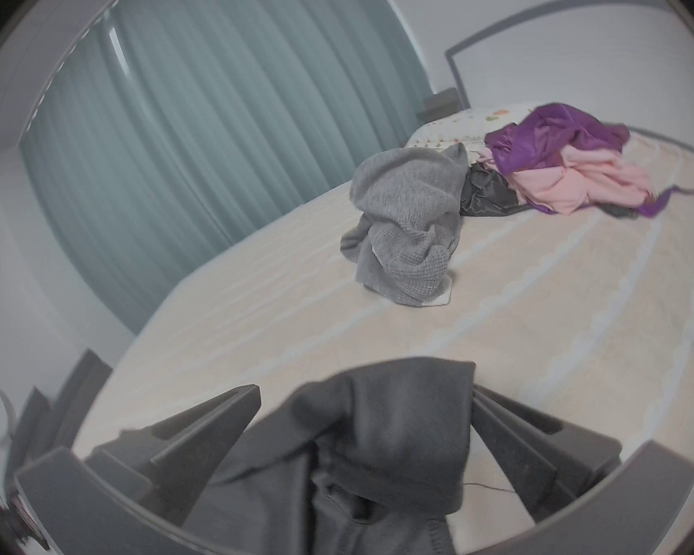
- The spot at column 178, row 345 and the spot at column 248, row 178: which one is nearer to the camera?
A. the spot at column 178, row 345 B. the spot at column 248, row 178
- A
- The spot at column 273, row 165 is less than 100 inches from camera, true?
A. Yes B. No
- A
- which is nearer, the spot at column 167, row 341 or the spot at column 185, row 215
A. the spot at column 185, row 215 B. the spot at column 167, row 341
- B
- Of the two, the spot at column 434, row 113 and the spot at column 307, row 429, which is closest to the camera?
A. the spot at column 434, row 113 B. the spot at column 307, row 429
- B
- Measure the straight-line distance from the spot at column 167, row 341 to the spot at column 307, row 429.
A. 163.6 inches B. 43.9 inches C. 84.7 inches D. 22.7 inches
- D
